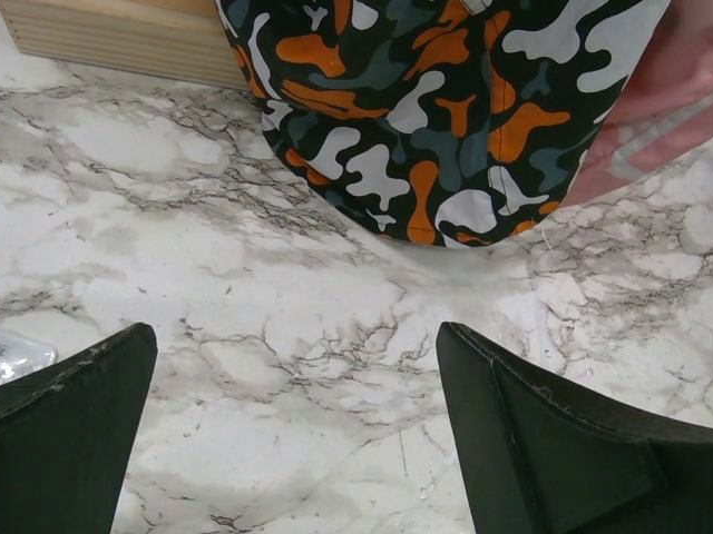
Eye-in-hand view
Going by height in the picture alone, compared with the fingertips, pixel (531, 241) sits higher.
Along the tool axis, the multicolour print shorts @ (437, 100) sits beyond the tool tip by 18.0 centimeters.
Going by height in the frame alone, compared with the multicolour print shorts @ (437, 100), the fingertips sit lower.
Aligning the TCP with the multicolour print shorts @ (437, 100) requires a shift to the right.
